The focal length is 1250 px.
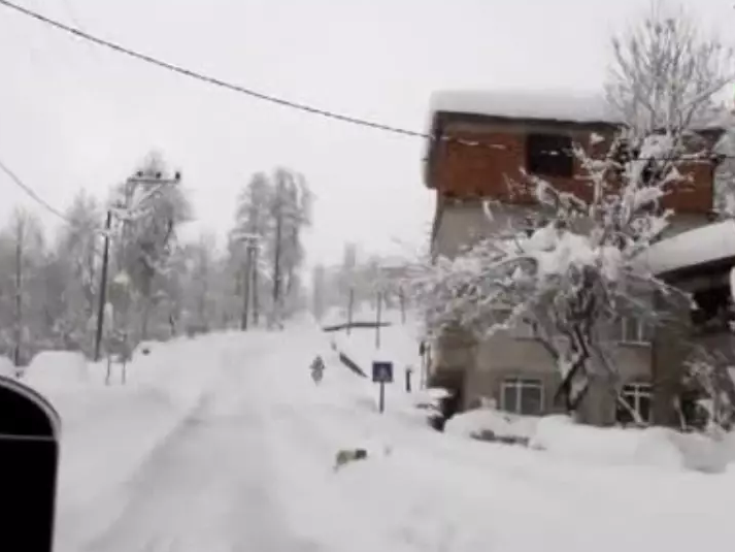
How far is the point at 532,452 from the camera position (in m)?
21.8

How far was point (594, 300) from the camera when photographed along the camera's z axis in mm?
30616

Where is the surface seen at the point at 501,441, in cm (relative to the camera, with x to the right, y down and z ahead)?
(295, 363, 2748)

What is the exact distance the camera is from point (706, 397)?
31329 millimetres

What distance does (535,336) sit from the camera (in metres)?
32.3

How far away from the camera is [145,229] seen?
38336mm

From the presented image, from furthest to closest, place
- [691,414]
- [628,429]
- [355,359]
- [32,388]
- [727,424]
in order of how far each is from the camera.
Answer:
[355,359]
[691,414]
[727,424]
[628,429]
[32,388]

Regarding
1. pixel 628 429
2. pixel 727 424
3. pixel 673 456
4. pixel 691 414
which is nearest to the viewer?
pixel 673 456

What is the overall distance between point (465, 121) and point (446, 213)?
2.78 metres

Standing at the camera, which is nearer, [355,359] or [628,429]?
[628,429]

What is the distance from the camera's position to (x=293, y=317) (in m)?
58.2

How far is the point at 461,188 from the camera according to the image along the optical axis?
3453 centimetres

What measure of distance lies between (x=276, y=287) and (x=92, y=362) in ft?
43.4

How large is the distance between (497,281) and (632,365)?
552cm

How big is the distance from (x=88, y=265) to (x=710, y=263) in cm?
1995

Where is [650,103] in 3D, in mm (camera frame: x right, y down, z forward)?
(7220, -4383, 31921)

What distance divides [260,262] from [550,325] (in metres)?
22.1

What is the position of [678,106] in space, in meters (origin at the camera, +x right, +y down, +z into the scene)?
(7.80, -4.24, 31.41)

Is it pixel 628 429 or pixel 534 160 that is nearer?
pixel 628 429

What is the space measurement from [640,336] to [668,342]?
780 millimetres

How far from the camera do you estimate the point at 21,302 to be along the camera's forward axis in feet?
113

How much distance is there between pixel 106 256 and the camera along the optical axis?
38524mm
